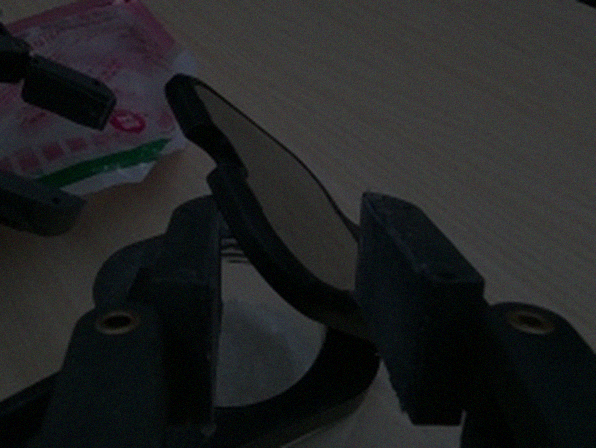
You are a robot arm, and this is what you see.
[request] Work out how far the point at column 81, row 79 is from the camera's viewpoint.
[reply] ~227 mm.
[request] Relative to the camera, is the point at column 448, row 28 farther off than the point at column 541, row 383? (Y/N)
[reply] Y.
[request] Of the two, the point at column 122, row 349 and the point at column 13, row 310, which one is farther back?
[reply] The point at column 13, row 310.
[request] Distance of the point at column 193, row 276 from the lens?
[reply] ~74 mm.
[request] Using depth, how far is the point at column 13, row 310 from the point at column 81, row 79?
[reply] ~114 mm.
